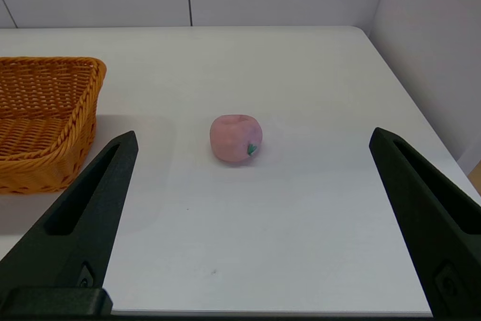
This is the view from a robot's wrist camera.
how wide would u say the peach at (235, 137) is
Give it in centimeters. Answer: I'd put it at 6.4 centimeters.
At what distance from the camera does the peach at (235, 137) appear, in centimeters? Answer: The camera is 36.0 centimeters from the peach at (235, 137).
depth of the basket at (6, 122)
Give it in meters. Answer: That's 0.452 meters.
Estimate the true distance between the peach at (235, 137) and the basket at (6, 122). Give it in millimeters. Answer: The distance is about 351 millimeters.
